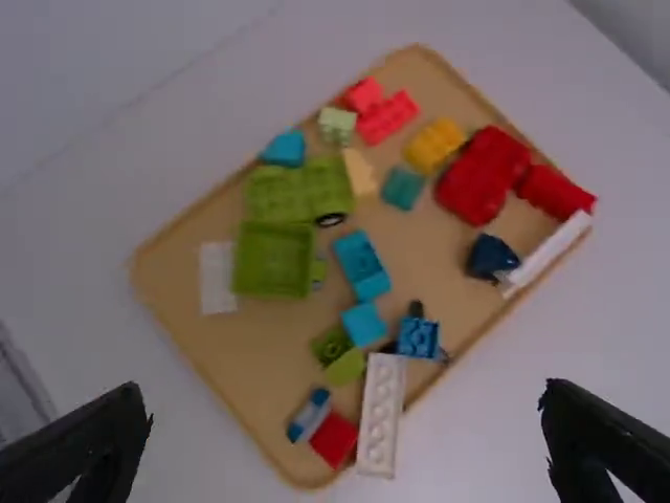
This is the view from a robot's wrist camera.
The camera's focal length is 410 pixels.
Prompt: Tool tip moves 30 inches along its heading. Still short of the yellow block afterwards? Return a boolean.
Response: false

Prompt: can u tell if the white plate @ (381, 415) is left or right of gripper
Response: right

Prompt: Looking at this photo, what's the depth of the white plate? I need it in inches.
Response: about 13.1 inches

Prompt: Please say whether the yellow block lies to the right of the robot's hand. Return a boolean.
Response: true

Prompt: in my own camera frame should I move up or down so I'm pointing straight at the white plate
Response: down

